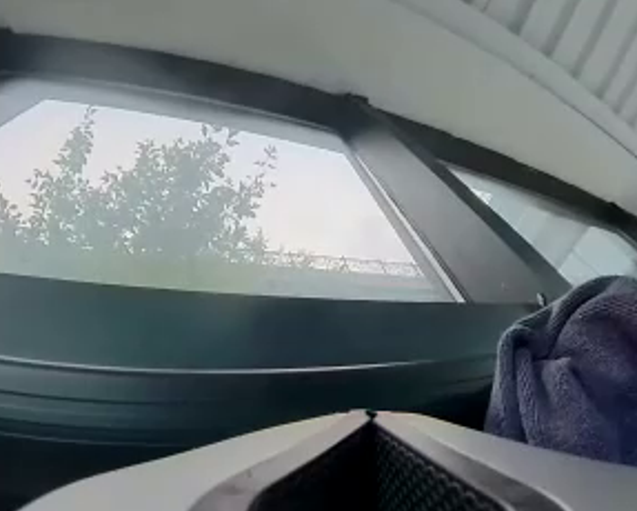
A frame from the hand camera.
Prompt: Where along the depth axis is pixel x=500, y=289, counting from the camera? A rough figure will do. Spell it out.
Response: three hundred forty millimetres

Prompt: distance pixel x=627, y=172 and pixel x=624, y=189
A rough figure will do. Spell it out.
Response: one hundred thirty-two millimetres

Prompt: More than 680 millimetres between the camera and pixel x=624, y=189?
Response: yes

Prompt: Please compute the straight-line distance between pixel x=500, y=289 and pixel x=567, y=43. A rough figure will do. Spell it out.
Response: one thousand five hundred twenty-two millimetres

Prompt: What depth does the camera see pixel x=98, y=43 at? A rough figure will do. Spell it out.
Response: six hundred sixty-four millimetres

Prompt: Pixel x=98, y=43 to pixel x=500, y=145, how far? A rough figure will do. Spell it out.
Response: one thousand two hundred fifty-seven millimetres

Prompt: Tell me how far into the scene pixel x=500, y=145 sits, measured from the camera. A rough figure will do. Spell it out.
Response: one thousand seventy-one millimetres

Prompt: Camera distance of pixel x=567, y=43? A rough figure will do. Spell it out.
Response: one thousand ninety-four millimetres

